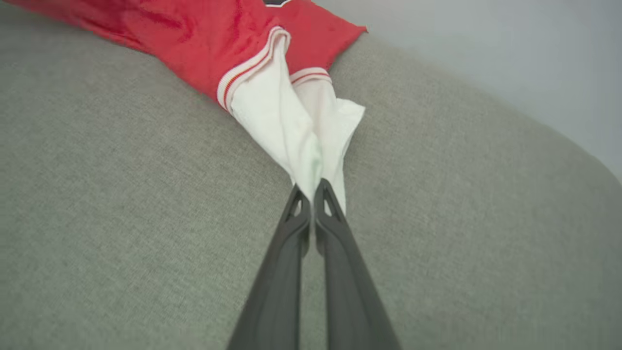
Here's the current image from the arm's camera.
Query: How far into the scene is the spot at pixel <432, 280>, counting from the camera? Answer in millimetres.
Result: 184 millimetres.
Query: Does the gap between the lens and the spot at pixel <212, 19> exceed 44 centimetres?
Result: No.
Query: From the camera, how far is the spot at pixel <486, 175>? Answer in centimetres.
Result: 24.3 centimetres.
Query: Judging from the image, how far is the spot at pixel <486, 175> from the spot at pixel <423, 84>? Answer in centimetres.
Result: 13.0 centimetres.
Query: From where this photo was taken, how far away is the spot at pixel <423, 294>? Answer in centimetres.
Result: 17.8 centimetres.
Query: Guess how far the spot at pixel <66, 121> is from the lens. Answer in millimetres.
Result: 181 millimetres.
